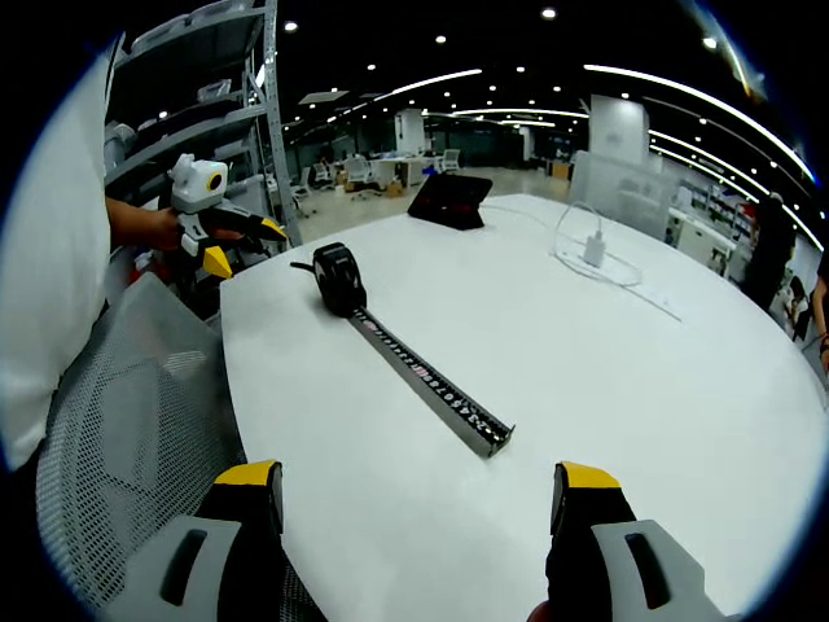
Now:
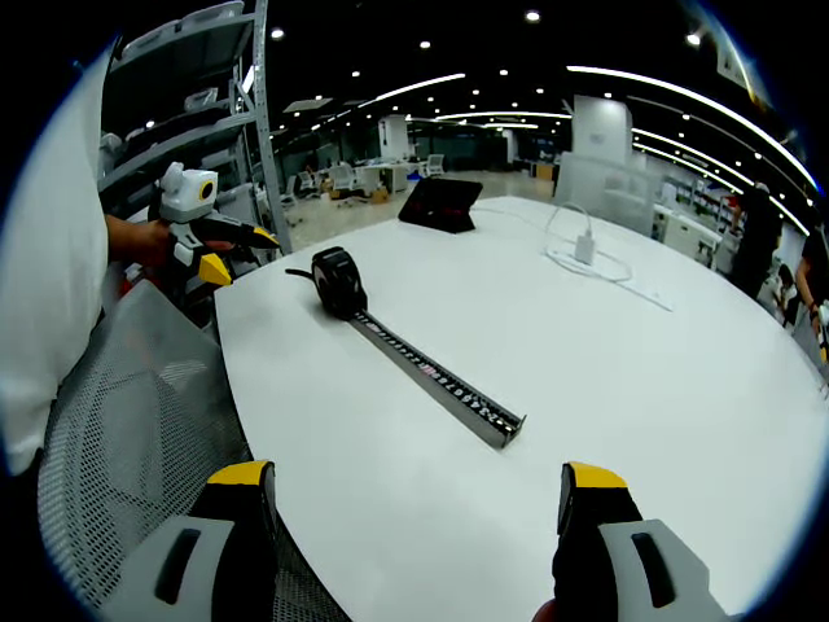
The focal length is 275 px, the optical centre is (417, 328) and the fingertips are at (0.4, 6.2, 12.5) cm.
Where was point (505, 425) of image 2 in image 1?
[493, 434]
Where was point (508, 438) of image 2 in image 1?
[495, 448]
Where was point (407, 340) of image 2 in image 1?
[402, 339]
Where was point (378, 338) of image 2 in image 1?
[375, 337]
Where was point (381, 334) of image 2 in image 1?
[377, 333]
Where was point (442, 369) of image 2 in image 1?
[434, 372]
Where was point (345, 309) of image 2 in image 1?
[343, 306]
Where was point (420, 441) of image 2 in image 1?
[407, 444]
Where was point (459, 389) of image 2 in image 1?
[449, 393]
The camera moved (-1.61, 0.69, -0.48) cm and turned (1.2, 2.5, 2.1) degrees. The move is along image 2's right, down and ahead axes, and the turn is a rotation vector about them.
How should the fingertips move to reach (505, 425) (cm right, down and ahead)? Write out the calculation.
In image 1: (493, 434)
Lens distortion: small
Without the rotation = (493, 434) rotated by (-1.2, -2.5, -2.1) degrees = (485, 437)
Parallax in x = 485 − 505 = -20 px
Pixels from centre = 485 − 417 = 68 px
Depth = (focal length × move right − pixels from centre × move ahead) / parallax = (275 × (-1.61) − 68 × (-0.48)) / (-20) = (-442.75 − (-32.64)) / (-20) = -410.11 / (-20) = 20.5 cm
Right of the camera ≈ 7.1 cm
Down from the camera ≈ 7.8 cm
From the fingertips = (right, down, depth) − fingertips = (7.1, 7.8, 20.5) − (0.4, 6.2, 12.5) = (6.7, 1.6, 8.0) cm
Between the fingers? no
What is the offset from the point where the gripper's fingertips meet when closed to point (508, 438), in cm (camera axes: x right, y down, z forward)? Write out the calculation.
In image 1: (495, 448)
Lens distortion: small
Without the rotation = (495, 448) rotated by (-1.2, -2.5, -2.1) degrees = (487, 451)
Parallax in x = 487 − 508 = -21 px
Pixels from centre = 487 − 417 = 70 px
Depth = (focal length × move right − pixels from centre × move ahead) / parallax = (275 × (-1.61) − 70 × (-0.48)) / (-21) = (-442.75 − (-33.6)) / (-21) = -409.15 / (-21) = 19.5 cm
Right of the camera ≈ 7.1 cm
Down from the camera ≈ 8.6 cm
From the fingertips = (right, down, depth) − fingertips = (7.1, 8.6, 19.5) − (0.4, 6.2, 12.5) = (6.7, 2.4, 7.0) cm
Between the fingers? no
